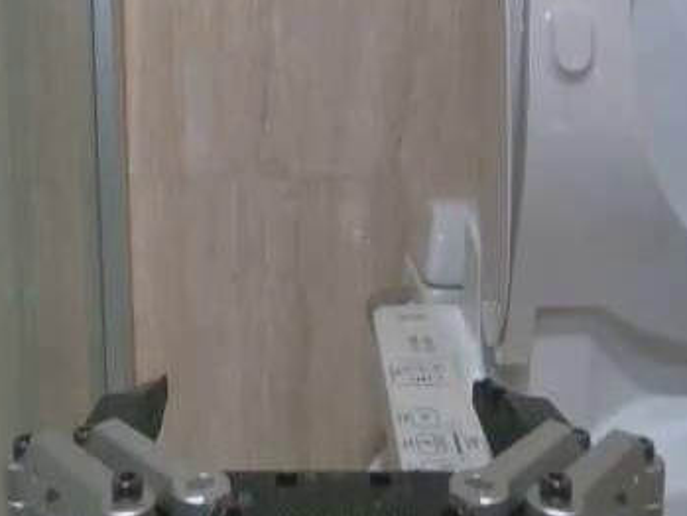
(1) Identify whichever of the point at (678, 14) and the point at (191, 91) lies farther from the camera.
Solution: the point at (191, 91)
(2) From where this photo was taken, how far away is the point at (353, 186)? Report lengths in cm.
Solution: 85.3 cm
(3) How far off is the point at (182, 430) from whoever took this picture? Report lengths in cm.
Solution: 85.3 cm
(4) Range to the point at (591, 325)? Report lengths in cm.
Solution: 55.1 cm
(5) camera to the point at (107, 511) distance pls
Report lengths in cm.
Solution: 12.3 cm
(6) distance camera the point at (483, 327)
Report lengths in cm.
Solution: 59.2 cm
